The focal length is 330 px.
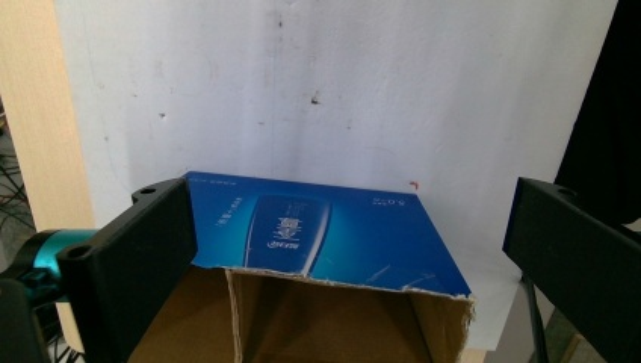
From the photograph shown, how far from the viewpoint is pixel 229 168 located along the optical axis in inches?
13.76

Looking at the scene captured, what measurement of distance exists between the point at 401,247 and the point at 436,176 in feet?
0.433

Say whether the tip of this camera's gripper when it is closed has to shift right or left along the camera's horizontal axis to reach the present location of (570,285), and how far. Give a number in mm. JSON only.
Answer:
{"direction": "right", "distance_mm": 50}

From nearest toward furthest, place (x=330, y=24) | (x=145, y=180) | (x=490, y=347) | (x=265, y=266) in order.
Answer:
(x=265, y=266) → (x=330, y=24) → (x=145, y=180) → (x=490, y=347)

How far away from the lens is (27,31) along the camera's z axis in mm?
315

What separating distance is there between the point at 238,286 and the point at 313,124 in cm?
17.5

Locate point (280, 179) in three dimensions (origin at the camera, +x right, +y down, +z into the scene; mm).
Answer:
(-43, -3, 352)

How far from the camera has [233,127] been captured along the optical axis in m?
0.334

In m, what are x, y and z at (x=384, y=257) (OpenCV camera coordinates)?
(0.045, 0.053, 0.229)

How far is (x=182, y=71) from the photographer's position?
0.317 m

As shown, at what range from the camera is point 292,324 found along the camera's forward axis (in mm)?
290

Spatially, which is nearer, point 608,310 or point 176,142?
point 608,310

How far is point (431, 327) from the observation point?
27.4 cm

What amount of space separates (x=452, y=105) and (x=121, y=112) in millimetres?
333

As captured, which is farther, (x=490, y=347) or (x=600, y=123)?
(x=490, y=347)

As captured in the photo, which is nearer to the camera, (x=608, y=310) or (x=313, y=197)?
(x=608, y=310)

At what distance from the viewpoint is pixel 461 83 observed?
314 mm

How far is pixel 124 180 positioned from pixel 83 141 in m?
0.056

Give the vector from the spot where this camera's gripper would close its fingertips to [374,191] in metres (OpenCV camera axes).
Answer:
(0.047, 0.003, 0.236)

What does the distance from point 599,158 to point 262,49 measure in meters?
0.413

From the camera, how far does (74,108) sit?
332 mm

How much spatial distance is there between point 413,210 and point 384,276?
0.117 metres

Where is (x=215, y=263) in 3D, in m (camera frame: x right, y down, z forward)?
(-0.065, 0.051, 0.203)

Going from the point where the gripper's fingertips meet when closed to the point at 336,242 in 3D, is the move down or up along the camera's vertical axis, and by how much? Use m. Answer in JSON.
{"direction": "down", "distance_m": 0.038}

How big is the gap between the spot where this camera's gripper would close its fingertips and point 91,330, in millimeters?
77

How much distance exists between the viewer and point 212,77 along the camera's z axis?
318mm

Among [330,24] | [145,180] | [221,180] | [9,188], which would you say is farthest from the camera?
[9,188]
